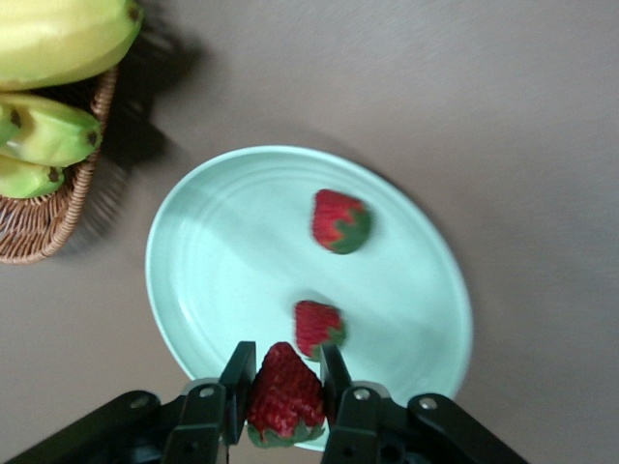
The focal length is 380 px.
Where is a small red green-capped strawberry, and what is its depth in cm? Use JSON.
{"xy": [342, 217], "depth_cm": 18.3}
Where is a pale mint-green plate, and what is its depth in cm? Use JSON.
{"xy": [235, 256], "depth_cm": 24.4}
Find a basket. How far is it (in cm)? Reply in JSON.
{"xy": [37, 224], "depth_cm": 27.6}
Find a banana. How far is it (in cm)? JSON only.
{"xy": [56, 43], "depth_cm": 15.8}
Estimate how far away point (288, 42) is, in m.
0.192
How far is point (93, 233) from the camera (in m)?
0.288
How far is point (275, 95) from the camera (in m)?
0.203
